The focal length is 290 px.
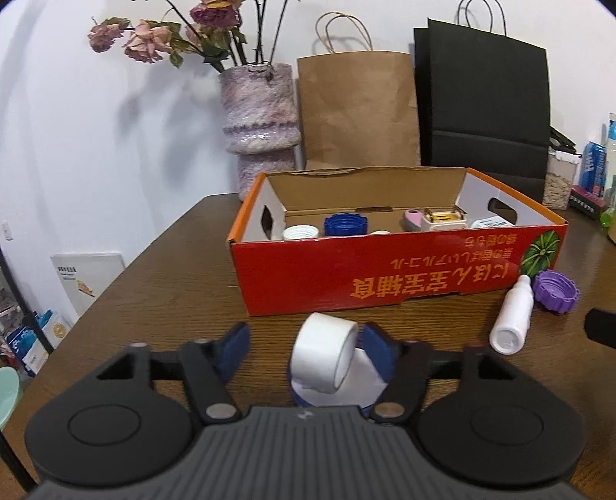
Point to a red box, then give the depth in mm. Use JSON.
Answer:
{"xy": [385, 277], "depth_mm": 221}

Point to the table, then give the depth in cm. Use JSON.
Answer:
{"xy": [161, 285], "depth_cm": 29.2}

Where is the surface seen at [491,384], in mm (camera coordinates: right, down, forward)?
(51, 35, 62)

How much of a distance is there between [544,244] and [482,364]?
22.6cm

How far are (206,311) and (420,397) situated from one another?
0.222m

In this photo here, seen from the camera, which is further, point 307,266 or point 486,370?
point 307,266

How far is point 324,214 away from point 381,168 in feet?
0.365

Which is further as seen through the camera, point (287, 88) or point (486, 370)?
point (287, 88)

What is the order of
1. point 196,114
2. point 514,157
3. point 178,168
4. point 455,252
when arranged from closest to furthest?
point 455,252 → point 514,157 → point 196,114 → point 178,168

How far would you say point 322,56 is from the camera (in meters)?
0.420

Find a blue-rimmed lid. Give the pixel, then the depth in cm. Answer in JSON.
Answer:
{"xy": [361, 384], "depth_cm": 16.1}

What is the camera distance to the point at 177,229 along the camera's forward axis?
0.433m

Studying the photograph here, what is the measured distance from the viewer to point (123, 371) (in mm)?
76

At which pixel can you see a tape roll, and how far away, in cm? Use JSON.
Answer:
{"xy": [325, 356], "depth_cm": 14.6}

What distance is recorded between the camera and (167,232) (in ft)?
1.389

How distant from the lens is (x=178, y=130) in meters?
0.549

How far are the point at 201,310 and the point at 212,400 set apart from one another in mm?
204

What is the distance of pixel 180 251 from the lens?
0.360m

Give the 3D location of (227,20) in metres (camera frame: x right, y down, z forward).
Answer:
(-0.110, -0.327, 0.286)

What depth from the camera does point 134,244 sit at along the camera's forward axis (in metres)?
0.710

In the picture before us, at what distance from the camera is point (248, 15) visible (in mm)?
413
